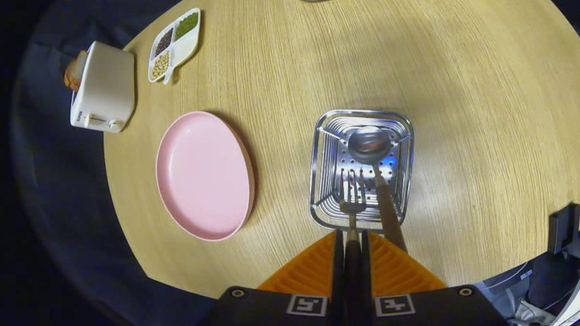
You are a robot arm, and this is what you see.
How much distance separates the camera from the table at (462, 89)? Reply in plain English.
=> Seen from the camera, the table at (462, 89) lies at a depth of 20.7 cm.
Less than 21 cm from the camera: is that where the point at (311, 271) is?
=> yes
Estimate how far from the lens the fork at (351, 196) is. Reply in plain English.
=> The depth of the fork at (351, 196) is 26.1 cm.
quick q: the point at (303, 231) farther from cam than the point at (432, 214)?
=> yes
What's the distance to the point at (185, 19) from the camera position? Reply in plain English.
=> Measured from the camera, the point at (185, 19) is 39.2 cm away.
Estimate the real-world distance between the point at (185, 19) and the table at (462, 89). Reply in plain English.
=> The real-world distance between the point at (185, 19) and the table at (462, 89) is approximately 55.5 cm.
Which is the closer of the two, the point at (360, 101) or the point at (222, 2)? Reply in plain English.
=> In the comparison between the point at (360, 101) and the point at (222, 2), the closer to the camera is the point at (360, 101).
